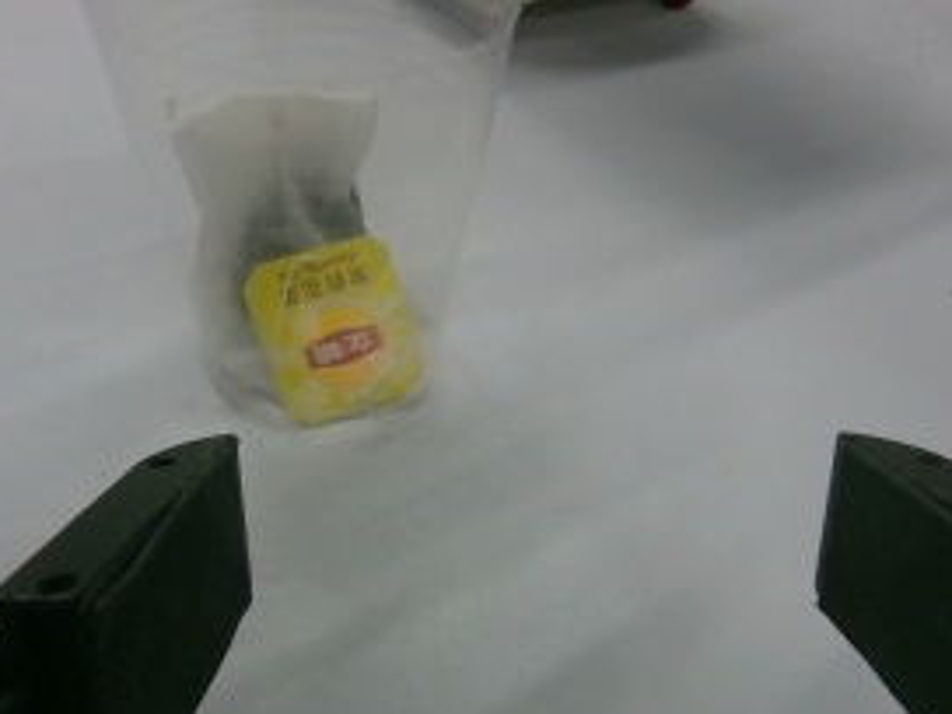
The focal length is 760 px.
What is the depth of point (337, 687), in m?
0.12
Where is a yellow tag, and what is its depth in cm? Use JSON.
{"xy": [330, 309], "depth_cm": 14.5}
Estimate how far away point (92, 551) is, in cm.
6.8
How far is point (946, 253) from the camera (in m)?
0.22
